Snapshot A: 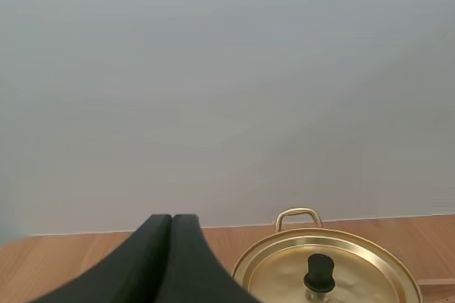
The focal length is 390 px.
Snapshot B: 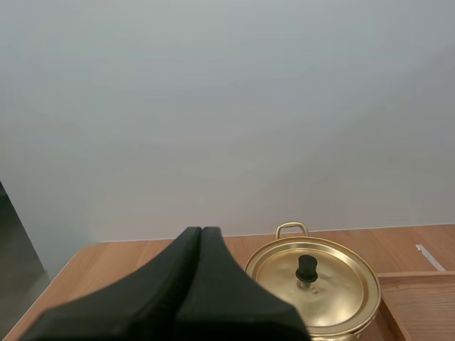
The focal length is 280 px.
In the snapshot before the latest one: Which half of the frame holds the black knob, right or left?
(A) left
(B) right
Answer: (B) right
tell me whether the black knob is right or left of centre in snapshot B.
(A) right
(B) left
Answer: (A) right
